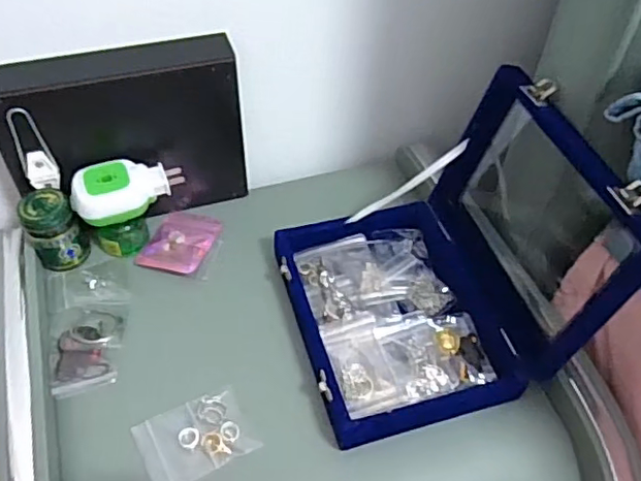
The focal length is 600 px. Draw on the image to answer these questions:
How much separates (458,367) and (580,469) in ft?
0.405

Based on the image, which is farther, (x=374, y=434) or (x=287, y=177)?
(x=287, y=177)

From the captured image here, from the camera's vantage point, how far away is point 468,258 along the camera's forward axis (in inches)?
21.33

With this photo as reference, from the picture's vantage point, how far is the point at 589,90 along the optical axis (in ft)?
1.397

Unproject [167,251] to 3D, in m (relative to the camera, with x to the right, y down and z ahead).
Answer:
(-0.142, 0.010, 0.567)

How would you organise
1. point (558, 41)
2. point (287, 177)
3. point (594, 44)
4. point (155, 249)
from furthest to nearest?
point (287, 177)
point (155, 249)
point (558, 41)
point (594, 44)

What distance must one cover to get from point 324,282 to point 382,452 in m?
0.151

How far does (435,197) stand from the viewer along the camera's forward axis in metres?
0.575

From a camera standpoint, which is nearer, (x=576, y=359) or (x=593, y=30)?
(x=593, y=30)

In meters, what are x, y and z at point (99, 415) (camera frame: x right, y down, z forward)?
(-0.169, 0.134, 0.467)

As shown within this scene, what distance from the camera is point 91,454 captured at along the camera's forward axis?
450 millimetres

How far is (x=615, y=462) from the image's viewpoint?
17.93 inches

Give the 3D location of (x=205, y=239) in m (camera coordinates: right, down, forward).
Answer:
(-0.109, 0.000, 0.579)

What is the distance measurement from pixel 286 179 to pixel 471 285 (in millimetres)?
247

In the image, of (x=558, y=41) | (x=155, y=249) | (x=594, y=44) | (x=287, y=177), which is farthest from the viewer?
(x=287, y=177)

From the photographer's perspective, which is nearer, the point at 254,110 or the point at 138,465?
the point at 138,465

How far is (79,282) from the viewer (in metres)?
0.544

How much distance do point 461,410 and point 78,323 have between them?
0.321m

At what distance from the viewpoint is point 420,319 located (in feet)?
1.649

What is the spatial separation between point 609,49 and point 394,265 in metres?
0.250

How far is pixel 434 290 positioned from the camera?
1.782 feet

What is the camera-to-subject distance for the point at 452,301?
535mm

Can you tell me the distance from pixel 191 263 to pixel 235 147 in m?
0.121
